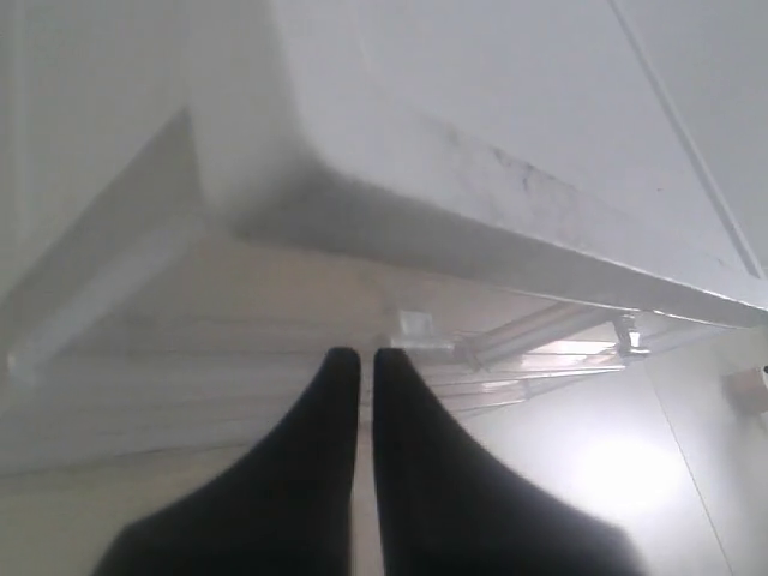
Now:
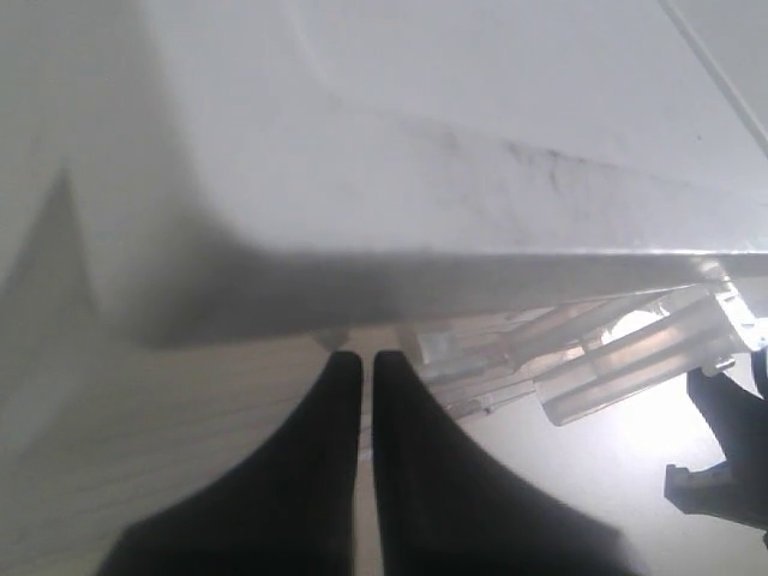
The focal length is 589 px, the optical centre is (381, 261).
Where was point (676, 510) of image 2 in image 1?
hidden
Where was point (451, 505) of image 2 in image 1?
on the gripper
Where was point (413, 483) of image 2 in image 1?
on the gripper
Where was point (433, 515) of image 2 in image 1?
on the gripper
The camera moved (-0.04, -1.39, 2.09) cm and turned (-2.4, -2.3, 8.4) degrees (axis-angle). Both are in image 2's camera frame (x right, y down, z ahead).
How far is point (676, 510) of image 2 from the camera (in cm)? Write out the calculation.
Match in image 1: hidden, so can't triangulate
Estimated depth ≈ 53.3 cm
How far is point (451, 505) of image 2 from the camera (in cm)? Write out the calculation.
Match in image 1: it moves with the camera, so can't triangulate
Estimated depth ≈ 6.3 cm
